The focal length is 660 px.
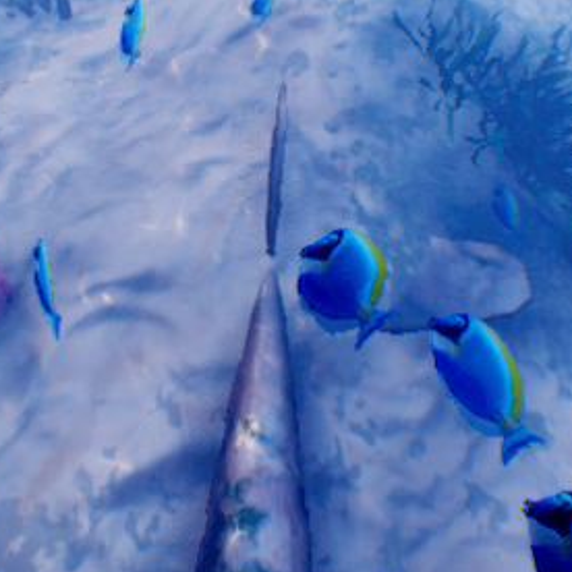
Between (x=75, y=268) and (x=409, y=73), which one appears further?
(x=409, y=73)

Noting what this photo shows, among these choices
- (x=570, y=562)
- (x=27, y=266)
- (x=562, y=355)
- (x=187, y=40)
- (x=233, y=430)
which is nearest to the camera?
(x=570, y=562)

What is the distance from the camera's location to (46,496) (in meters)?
5.84

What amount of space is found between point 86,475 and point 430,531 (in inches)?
120

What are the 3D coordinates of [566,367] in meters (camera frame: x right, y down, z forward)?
(2.77, 0.73, 7.66)

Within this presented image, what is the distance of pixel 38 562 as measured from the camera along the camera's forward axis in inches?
222

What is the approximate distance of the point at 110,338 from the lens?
6.43 meters

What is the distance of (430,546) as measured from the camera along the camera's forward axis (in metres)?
6.57

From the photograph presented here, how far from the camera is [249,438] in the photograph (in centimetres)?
598

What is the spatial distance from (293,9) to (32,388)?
5.70 metres

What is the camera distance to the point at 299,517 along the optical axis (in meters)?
5.95

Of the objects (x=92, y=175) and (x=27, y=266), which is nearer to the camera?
(x=27, y=266)

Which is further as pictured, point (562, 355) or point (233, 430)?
point (562, 355)

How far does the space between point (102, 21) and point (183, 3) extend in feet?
4.30

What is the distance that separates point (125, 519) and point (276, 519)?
51.6 inches

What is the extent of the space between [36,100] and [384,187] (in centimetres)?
452

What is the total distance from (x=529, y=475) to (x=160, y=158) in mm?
4783

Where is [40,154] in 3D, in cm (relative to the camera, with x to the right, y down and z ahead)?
(-292, -155, 737)

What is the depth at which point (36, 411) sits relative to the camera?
610cm

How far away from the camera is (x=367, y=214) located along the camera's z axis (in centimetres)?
748

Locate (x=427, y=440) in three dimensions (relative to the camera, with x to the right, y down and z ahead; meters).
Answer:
(1.23, 1.35, 6.86)

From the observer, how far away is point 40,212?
689cm

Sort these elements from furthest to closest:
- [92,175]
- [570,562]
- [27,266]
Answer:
[92,175] → [27,266] → [570,562]
